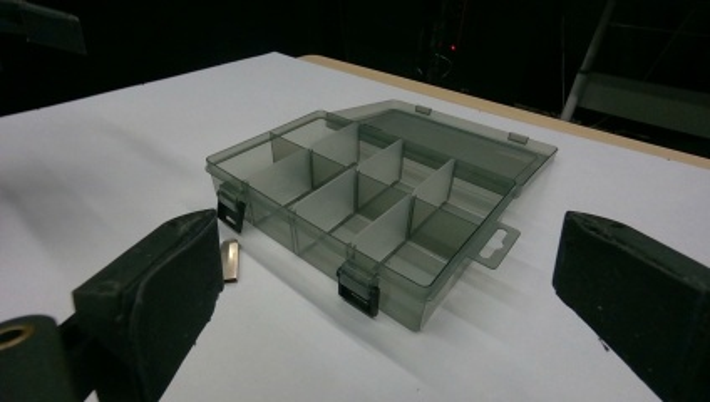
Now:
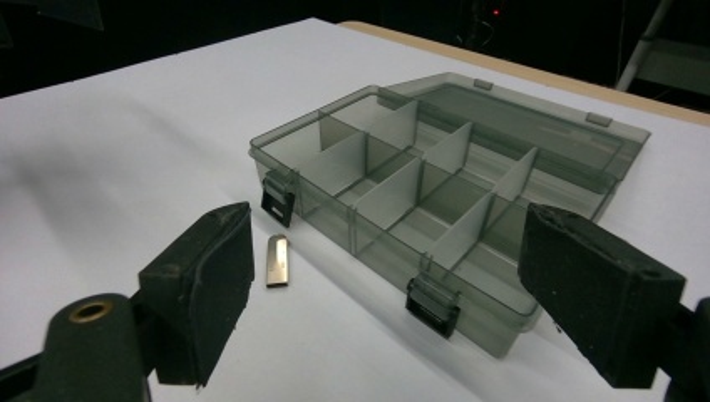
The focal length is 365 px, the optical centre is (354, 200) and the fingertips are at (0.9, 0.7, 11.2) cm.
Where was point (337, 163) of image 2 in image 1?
[284, 176]
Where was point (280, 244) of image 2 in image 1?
[232, 247]
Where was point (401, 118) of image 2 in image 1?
[342, 137]
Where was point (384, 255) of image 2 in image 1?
[325, 254]
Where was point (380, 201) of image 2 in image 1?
[319, 206]
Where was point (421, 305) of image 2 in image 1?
[351, 290]
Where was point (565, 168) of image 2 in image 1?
[482, 177]
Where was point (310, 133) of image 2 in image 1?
[263, 151]
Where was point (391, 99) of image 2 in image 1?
[337, 122]
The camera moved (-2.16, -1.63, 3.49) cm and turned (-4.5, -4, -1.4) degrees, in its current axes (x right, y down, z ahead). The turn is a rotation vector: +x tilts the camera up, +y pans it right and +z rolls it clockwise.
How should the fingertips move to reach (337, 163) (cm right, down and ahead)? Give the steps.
Same point in image 1: (284, 176)
Lens distortion: small
Corrected for the turn = (284, 176) rotated by (4.5, 4, 1.4) degrees = (311, 146)
Disparity in x = 311 - 337 = -26 px
Pixels from centre = 311 - 354 = -43 px
Depth = (focal length × move right - pixels from centre × move ahead) / disparity = (365 × (-2.16) - (-43) × 3.49) / (-26) = (-788.4 - (-150.07)) / (-26) = -638.33 / (-26) = 24.6 cm
Right of the camera = (x - centre x) × depth / focal length = (337 - 354) × 24.6 / 365 = -1.1 cm
Down from the camera = (y - centre y) × depth / focal length = (163 - 200) × 24.6 / 365 = -2.5 cm
From the fingertips = (right, down, depth) - fingertips = (-1.1, -2.5, 24.6) - (0.9, 0.7, 11.2) = (-2.0, -3.2, 13.4) cm
Between the fingers? no
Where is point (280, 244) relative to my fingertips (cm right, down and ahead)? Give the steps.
Same point in image 1: (232, 247)
Lens distortion: small
Corrected for the turn = (232, 247) rotated by (4.5, 4, 1.4) degrees = (260, 215)
Disparity in y = 215 - 244 = -29 px
Pixels from centre = 215 - 200 = 15 px
Depth = (focal length × move down - pixels from centre × move ahead) / disparity = (365 × (-1.63) - 15 × 3.49) / (-29) = (-594.95 - 52.35) / (-29) = -647.3 / (-29) = 22.3 cm
Right of the camera = (x - centre x) × depth / focal length = (280 - 354) × 22.3 / 365 = -4.5 cm
Down from the camera = (y - centre y) × depth / focal length = (244 - 200) × 22.3 / 365 = 2.7 cm
From the fingertips = (right, down, depth) - fingertips = (-4.5, 2.7, 22.3) - (0.9, 0.7, 11.2) = (-5.4, 2.0, 11.1) cm
Between the fingers? no
